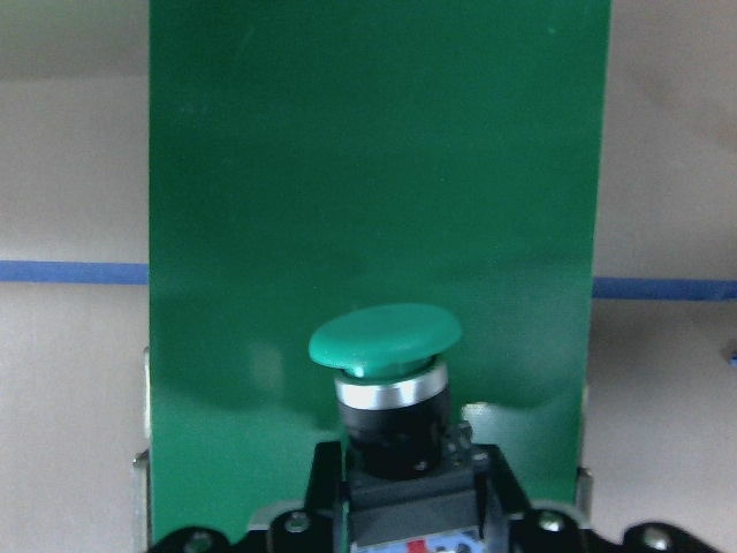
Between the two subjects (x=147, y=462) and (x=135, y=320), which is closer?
(x=147, y=462)

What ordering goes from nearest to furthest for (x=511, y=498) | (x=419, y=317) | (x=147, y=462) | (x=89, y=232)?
(x=511, y=498), (x=419, y=317), (x=147, y=462), (x=89, y=232)

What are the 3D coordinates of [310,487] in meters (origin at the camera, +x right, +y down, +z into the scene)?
(-0.015, 0.052, 0.129)

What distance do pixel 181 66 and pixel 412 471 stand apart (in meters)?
0.143

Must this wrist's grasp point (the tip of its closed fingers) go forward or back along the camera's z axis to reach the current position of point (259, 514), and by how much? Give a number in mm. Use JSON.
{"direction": "back", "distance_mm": 34}

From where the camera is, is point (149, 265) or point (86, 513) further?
point (86, 513)

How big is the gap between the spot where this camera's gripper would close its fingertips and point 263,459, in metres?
0.055

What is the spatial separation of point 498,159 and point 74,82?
20.0 centimetres

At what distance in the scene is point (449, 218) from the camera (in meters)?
0.177

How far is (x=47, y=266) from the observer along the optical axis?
0.254m

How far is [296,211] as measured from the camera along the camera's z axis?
176mm

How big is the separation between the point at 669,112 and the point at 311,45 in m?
0.173

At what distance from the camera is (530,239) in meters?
0.177

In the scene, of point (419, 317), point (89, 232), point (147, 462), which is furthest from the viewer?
point (89, 232)

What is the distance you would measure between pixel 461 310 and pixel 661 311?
0.131m

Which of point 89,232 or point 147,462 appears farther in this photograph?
point 89,232

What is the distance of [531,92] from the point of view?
17.3 centimetres

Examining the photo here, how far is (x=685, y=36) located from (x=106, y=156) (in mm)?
273

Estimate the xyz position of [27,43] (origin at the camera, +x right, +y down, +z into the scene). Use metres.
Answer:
(-0.160, -0.107, 0.244)

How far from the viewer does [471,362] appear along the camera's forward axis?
181 millimetres

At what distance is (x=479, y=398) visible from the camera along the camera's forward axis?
183 millimetres

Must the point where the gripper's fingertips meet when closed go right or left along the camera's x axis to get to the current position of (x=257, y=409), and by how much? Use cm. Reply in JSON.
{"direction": "left", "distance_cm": 5.1}

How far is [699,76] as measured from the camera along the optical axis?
0.244 metres

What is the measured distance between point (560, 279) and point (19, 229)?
0.243 metres

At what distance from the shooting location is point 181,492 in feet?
0.604

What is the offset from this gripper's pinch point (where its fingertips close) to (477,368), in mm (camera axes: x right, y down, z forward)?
(24, -27, 21)

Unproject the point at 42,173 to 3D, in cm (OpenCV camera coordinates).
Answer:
(-15.6, -4.8, 25.0)
